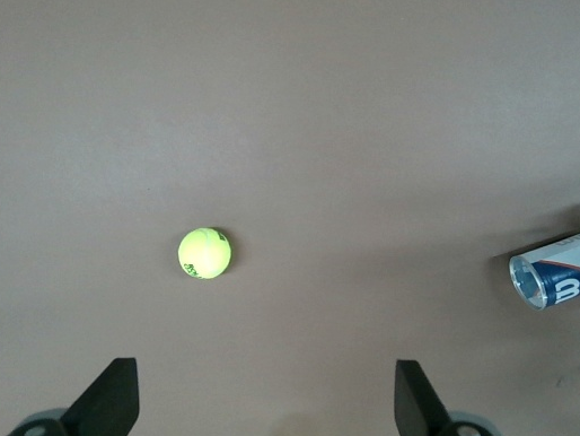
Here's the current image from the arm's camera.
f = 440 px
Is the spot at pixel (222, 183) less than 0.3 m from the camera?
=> no
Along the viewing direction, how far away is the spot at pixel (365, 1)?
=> approx. 0.581 m
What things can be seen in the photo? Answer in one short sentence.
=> A tennis ball, a blue and white can and two dark gripper fingers can be seen on or over a plain grey surface.
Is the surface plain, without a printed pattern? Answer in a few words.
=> Yes, it's plain.
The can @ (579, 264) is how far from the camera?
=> approx. 0.544 m
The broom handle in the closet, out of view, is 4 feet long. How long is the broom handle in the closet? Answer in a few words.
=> 4 feet long
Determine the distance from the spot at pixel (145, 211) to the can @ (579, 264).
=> approx. 0.577 m
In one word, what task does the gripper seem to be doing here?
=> Grasping
